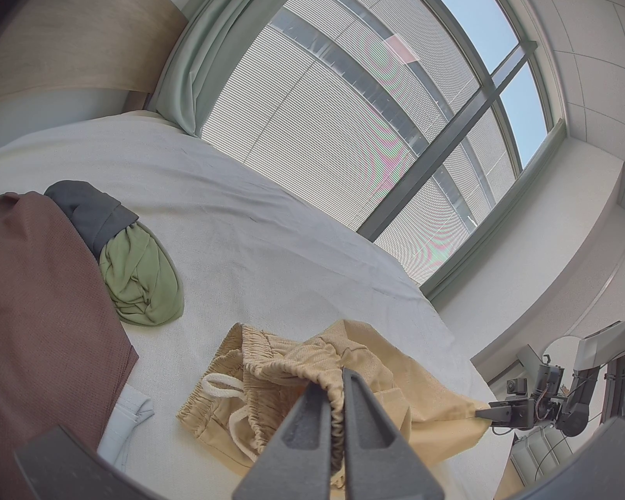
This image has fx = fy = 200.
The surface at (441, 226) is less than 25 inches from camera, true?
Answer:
No.
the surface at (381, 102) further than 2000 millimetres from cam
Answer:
No.
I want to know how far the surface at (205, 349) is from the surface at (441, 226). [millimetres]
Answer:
They're about 1891 millimetres apart.
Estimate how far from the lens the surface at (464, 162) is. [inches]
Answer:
The surface at (464, 162) sits about 50.5 inches away.
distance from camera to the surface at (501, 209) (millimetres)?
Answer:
1433 millimetres or so.
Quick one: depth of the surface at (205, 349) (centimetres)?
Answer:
Its depth is about 21.3 centimetres.
